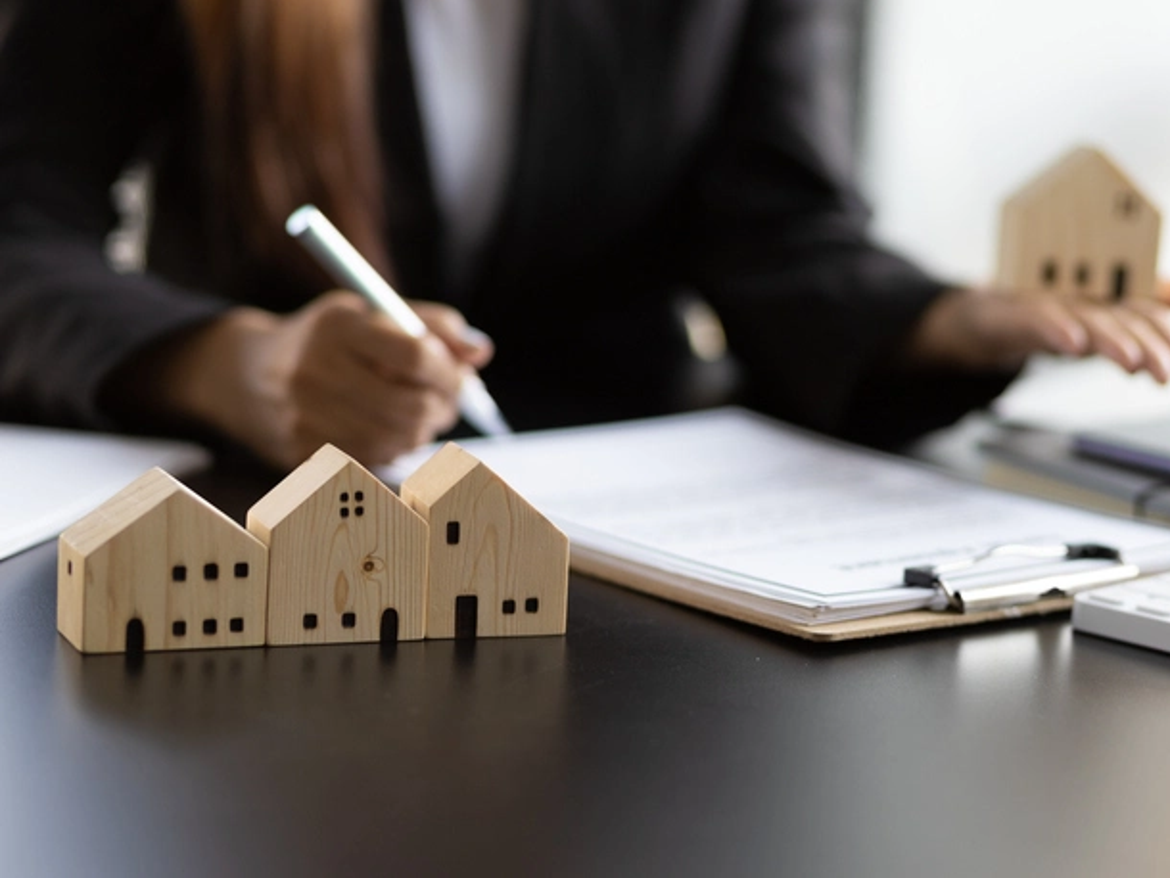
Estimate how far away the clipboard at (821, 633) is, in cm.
129.4
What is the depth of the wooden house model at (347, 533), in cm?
123.2
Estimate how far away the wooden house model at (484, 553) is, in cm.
125.2
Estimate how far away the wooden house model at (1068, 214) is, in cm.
155.8
